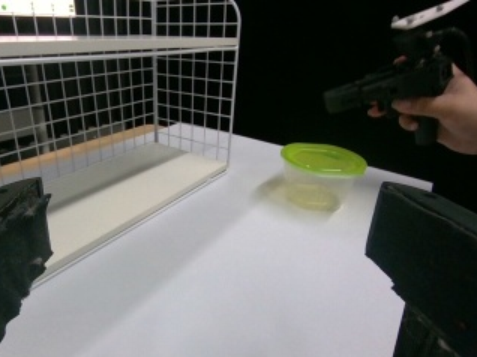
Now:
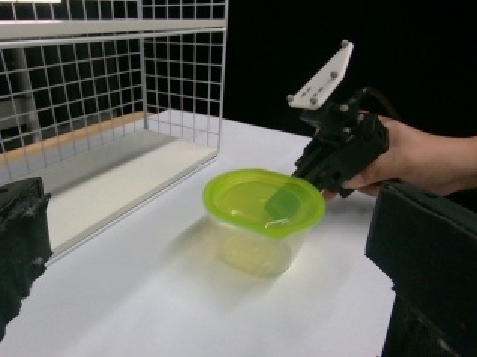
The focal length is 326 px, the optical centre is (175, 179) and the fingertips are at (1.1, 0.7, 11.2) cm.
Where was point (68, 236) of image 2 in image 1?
[78, 245]
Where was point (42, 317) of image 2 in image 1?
[52, 323]
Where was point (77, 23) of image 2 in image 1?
[94, 41]
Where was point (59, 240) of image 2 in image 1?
[70, 249]
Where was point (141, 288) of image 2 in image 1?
[152, 297]
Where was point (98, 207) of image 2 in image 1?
[108, 217]
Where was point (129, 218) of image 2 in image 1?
[139, 229]
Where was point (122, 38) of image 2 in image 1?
[136, 55]
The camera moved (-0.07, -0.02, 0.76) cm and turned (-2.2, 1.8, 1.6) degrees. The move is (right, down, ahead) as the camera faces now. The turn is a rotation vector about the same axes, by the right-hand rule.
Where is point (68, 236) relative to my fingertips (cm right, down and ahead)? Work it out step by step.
Same point in image 1: (78, 245)
Lens distortion: small
Corrected for the turn = (78, 245) rotated by (2.2, -1.8, -1.6) degrees = (69, 235)
Parallax in x = 69 − 68 = 1 px, too small to triangulate
Estimated depth ≈ 31.5 cm
Right of the camera = (x − centre x) × depth / focal length = (68 − 175) × 31.5 / 326 = -10.3 cm
Down from the camera = (y − centre y) × depth / focal length = (236 − 179) × 31.5 / 326 = 5.5 cm
Offset = (right, down, depth) − fingertips = (-10.3, 5.5, 31.5) − (1.1, 0.7, 11.2) = (-11.4, 4.8, 20.3) cm
Between the fingers? no
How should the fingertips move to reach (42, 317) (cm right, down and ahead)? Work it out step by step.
Same point in image 1: (52, 323)
Lens distortion: small
Corrected for the turn = (52, 323) rotated by (2.2, -1.8, -1.6) degrees = (46, 313)
Parallax in x = 46 − 42 = 4 px, too small to triangulate
Estimated depth ≈ 24.6 cm
Right of the camera = (x − centre x) × depth / focal length = (42 − 175) × 24.6 / 326 = -10.0 cm
Down from the camera = (y − centre y) × depth / focal length = (317 − 179) × 24.6 / 326 = 10.4 cm
Offset = (right, down, depth) − fingertips = (-10.0, 10.4, 24.6) − (1.1, 0.7, 11.2) = (-11.1, 9.7, 13.4) cm
Between the fingers? no
